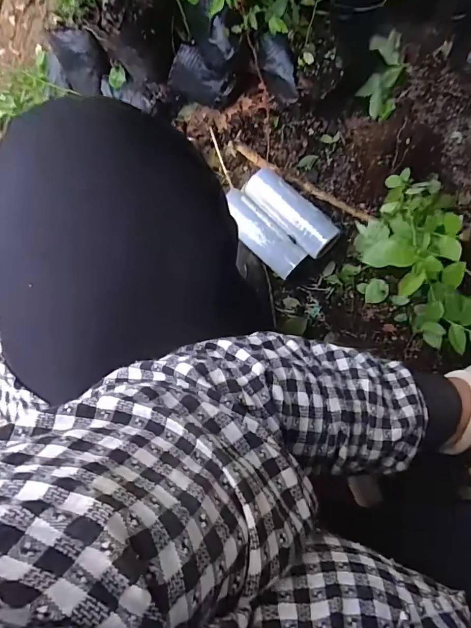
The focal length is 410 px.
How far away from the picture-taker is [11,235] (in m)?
0.276

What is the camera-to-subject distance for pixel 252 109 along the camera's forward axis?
25.54 inches

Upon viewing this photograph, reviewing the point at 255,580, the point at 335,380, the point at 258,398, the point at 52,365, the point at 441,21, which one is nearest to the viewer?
the point at 255,580

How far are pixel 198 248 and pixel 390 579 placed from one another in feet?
0.824

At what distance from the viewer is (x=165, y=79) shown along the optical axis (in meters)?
0.631

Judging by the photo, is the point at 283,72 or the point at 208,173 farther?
the point at 283,72

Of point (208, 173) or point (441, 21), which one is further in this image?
point (441, 21)

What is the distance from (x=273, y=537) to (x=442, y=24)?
0.646 metres

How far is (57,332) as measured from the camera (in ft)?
1.002

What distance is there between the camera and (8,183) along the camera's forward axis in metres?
0.265

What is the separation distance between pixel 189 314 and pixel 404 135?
1.252 feet

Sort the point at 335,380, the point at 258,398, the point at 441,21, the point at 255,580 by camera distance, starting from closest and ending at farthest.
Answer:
1. the point at 255,580
2. the point at 258,398
3. the point at 335,380
4. the point at 441,21

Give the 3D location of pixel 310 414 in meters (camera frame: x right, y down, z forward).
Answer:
(0.047, 0.063, 0.257)

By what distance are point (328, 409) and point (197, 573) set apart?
15.4 centimetres

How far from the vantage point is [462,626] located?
171mm

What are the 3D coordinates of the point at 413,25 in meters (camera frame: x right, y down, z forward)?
(0.237, -0.383, 0.542)

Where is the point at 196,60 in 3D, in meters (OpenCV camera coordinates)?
(-0.057, -0.374, 0.601)

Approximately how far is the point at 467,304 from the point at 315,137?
0.334 meters

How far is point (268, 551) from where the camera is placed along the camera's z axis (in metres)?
0.156

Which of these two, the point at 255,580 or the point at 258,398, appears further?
the point at 258,398

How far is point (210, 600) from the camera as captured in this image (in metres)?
0.133

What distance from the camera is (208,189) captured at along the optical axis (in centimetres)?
32.2
